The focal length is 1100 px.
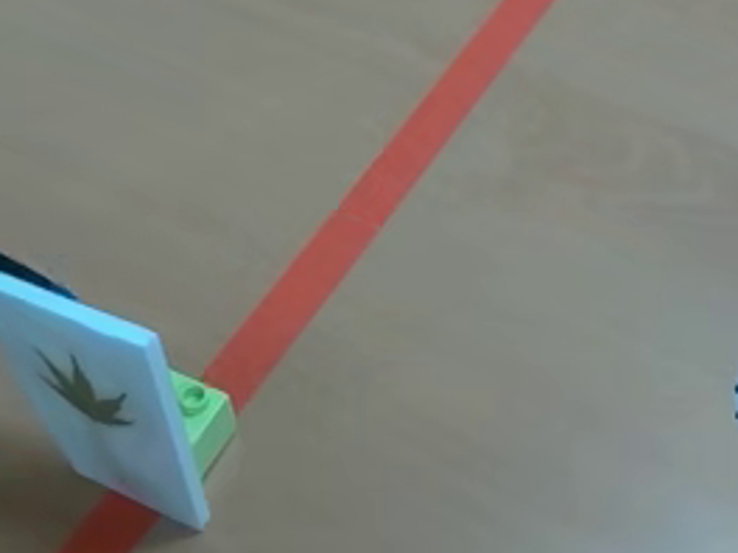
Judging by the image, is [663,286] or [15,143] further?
[15,143]

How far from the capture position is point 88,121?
1.503 feet

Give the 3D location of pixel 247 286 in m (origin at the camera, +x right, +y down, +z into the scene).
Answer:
(-0.044, 0.004, 0.402)

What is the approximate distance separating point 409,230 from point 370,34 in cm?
10.9

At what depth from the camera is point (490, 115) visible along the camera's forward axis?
1.456 feet

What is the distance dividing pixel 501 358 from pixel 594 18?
0.585 ft

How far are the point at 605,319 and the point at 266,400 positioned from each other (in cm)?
12.1

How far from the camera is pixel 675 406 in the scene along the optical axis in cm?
36.0

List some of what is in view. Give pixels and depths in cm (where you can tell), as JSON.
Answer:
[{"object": "green brick", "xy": [205, 414]}, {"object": "card", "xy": [82, 392], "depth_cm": 31.0}]

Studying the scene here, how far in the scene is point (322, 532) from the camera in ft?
1.124

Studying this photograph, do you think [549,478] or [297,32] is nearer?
[549,478]

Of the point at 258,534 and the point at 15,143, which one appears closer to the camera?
the point at 258,534

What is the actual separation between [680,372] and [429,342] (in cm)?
8.6

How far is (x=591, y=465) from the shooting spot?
349 mm

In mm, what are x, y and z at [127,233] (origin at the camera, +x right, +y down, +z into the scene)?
(-92, -16, 421)

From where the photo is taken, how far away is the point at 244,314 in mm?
395

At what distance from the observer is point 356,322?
1.275ft

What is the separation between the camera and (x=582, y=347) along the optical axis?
0.376 m
